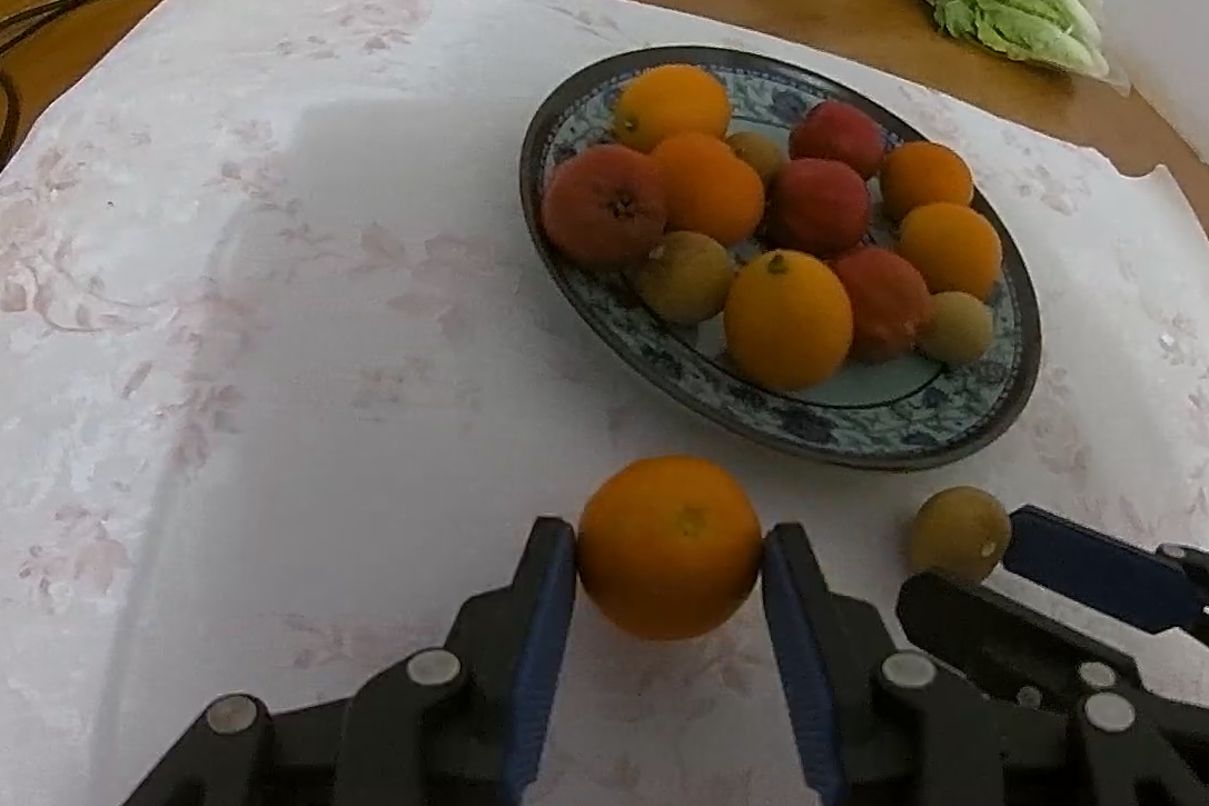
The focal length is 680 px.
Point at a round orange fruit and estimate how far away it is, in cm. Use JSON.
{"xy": [669, 535], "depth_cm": 11.2}
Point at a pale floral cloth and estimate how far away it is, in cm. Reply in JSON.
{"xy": [243, 384], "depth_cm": 14.1}
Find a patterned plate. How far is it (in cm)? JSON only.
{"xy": [903, 414], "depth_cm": 18.2}
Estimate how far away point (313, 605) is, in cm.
12.0
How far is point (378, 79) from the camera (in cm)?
21.4
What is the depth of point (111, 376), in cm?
12.9
